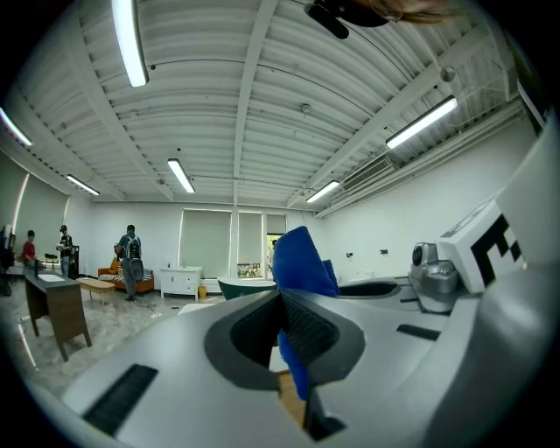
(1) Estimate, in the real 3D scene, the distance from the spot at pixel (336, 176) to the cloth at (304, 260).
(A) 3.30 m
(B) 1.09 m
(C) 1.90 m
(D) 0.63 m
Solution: (A)
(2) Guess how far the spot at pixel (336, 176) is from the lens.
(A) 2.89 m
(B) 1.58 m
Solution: (A)
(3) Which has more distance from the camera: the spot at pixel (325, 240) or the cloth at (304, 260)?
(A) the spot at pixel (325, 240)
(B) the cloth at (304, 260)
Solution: (A)
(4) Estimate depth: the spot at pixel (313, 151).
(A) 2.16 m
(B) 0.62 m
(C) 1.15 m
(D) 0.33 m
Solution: (A)
